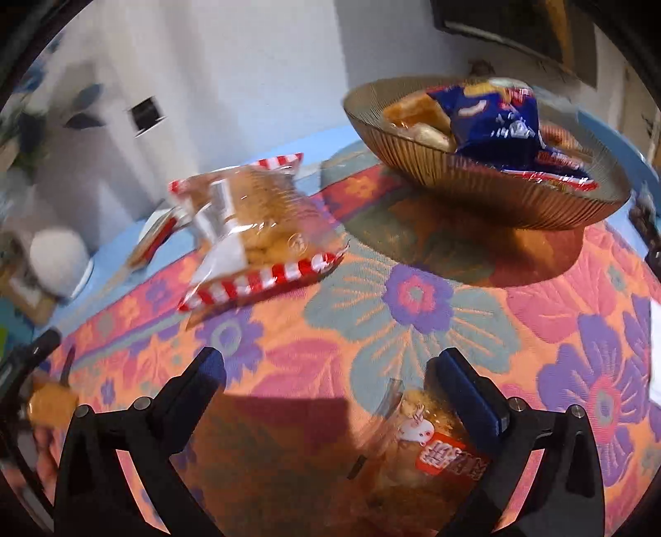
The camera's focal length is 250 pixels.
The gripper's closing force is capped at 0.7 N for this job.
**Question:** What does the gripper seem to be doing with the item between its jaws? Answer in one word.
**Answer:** Grasping

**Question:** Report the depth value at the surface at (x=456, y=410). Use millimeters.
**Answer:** Somewhere near 81 mm.

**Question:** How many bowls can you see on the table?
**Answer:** There is one bowl on the table.

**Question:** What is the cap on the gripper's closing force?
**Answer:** The closing force is capped at 0.7 N.

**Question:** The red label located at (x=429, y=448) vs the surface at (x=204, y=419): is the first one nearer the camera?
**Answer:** yes

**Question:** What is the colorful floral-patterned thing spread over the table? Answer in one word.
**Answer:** Tablecloth

